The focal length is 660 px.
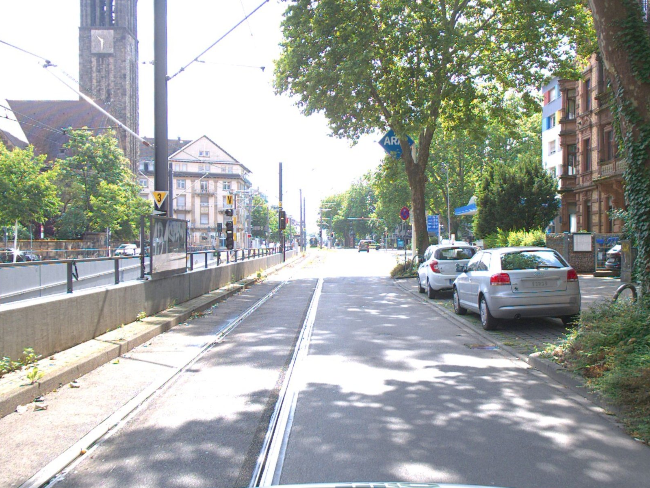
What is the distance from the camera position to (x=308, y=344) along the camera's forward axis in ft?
33.2

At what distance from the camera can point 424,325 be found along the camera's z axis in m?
12.5

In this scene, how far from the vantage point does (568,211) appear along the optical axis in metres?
42.8

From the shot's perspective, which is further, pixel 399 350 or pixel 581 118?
pixel 581 118

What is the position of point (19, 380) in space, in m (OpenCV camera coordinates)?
(-3.09, 1.32, 6.80)

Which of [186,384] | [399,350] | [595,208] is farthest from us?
[595,208]

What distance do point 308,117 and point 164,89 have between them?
2086 cm

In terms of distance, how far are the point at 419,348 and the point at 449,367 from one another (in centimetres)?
152

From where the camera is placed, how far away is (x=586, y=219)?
40.5 m

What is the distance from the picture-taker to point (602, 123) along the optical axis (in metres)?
35.4

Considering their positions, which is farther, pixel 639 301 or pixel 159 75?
pixel 159 75

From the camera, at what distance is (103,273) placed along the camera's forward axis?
3327 cm

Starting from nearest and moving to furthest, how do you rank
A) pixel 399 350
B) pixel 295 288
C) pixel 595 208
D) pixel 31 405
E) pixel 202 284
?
pixel 31 405 → pixel 399 350 → pixel 202 284 → pixel 295 288 → pixel 595 208

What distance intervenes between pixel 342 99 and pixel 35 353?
2695 cm

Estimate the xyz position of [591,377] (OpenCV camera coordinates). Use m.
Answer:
(2.76, 1.31, 6.69)

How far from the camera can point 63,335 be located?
27.9 ft

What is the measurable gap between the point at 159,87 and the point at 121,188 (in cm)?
6232

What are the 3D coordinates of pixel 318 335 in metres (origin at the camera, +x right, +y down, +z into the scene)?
(-0.11, 1.44, 10.92)

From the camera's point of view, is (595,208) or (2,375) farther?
(595,208)

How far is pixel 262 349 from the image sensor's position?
956cm

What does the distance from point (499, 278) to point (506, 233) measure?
2727 cm

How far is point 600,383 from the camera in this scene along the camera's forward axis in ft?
21.3

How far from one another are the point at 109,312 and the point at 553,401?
6836 mm
